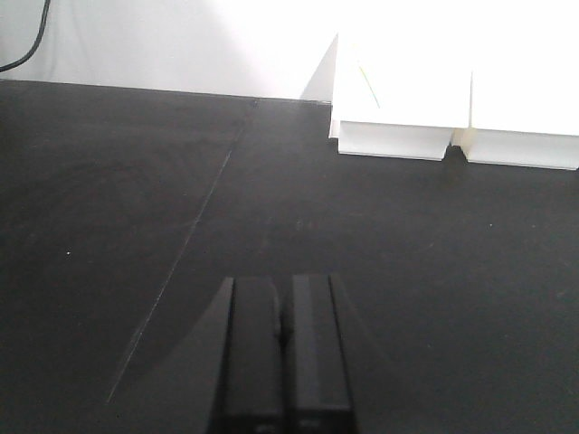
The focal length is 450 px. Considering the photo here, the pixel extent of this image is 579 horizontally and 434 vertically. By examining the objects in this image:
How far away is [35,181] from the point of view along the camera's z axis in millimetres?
485

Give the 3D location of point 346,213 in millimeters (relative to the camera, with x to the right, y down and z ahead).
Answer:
(67, 18, 448)

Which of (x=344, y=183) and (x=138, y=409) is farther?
(x=344, y=183)

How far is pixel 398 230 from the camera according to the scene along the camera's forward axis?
42.7 cm

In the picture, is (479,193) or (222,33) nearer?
(479,193)

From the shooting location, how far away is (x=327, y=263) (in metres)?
0.381

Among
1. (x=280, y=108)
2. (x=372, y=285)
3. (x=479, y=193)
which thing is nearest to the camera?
(x=372, y=285)

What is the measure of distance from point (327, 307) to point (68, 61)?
805 millimetres

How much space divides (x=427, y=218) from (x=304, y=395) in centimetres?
40.0

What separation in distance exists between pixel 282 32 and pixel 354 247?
43.7 cm

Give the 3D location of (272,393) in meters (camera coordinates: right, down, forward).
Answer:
(-0.001, 0.033, 0.076)

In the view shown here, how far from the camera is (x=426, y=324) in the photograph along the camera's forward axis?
0.326m

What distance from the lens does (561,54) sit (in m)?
0.663

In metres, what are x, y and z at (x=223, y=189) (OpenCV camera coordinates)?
(-0.062, -0.007, 0.483)

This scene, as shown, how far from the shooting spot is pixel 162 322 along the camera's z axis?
1.048 feet

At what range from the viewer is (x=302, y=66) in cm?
73.0

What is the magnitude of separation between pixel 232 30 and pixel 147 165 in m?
0.306

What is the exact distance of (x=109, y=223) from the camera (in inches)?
16.59

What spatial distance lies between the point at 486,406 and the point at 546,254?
0.189 metres

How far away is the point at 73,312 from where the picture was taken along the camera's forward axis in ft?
1.064

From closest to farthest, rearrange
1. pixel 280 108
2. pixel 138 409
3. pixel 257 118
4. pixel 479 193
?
1. pixel 138 409
2. pixel 479 193
3. pixel 257 118
4. pixel 280 108

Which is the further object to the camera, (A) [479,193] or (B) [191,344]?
(A) [479,193]

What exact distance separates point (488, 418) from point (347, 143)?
1.172 ft
